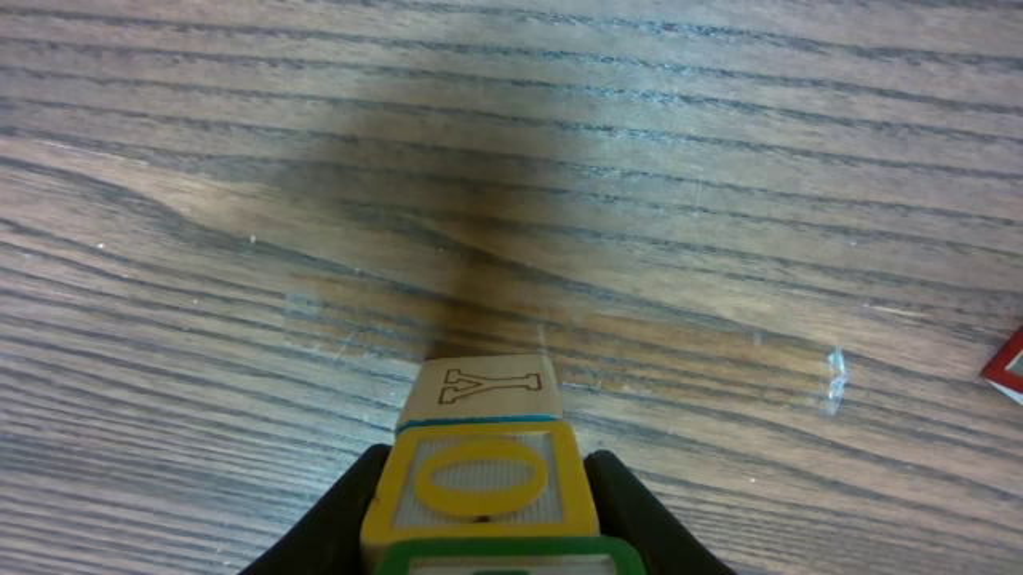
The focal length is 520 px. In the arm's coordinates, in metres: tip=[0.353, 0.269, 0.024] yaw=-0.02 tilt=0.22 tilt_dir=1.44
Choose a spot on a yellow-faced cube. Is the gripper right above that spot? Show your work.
Yellow-faced cube: at (481, 479)
Where the gripper would land: (504, 406)
Gap right in the picture ≈ -0.004 m
Gap up in the picture ≈ 0.012 m, after correcting for the viewing angle (in raw pixels, the point is below the landing spot)
Picture right, in the arm's axes = (cos(yaw), sin(yaw)) = (cos(-0.02), sin(-0.02)) = (1.000, -0.020)
Picture up, in the arm's axes = (-sin(yaw), cos(yaw)) = (0.020, 1.000)
Move = gap right × picture right + gap up × picture up = -0.004 × (1.000, -0.020) + 0.012 × (0.020, 1.000) = (-0.004, 0.012) m
Target = tip + move = (0.353, 0.269) + (-0.004, 0.012) = (0.349, 0.281) m
Length of the move = √((-0.004)² + 0.012²) = 0.013 m
Lined up (within 0.02 m)? 0.013 < 0.02, so yes
